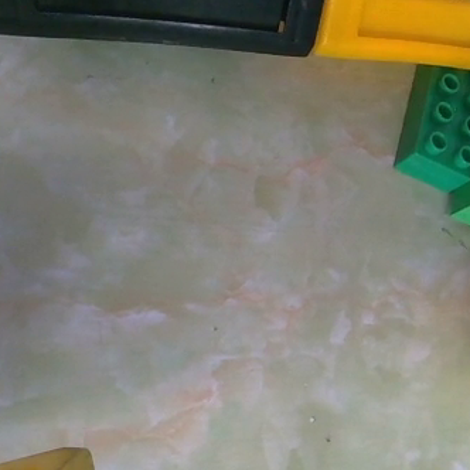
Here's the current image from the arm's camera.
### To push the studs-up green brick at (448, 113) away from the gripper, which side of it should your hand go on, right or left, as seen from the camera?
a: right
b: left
b

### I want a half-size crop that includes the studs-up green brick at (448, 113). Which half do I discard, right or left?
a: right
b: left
b

